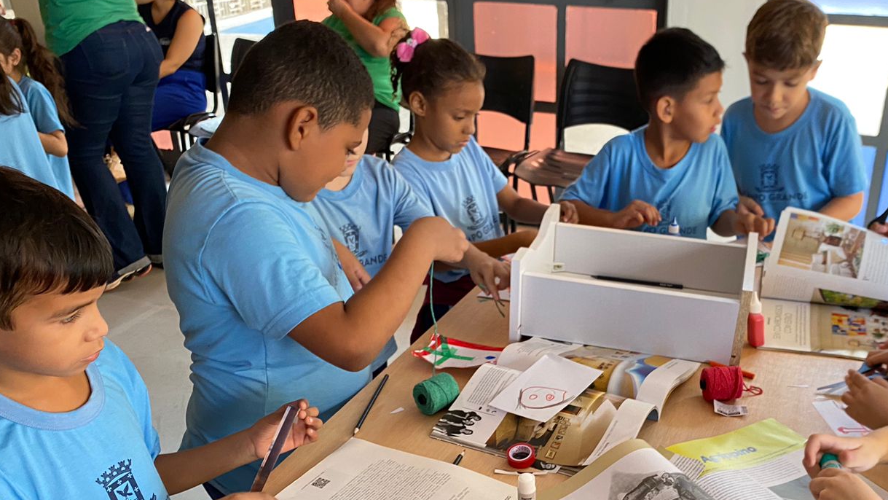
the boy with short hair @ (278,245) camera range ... 1.3 m.
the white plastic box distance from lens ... 1.5 m.
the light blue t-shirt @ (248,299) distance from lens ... 1.3 m.
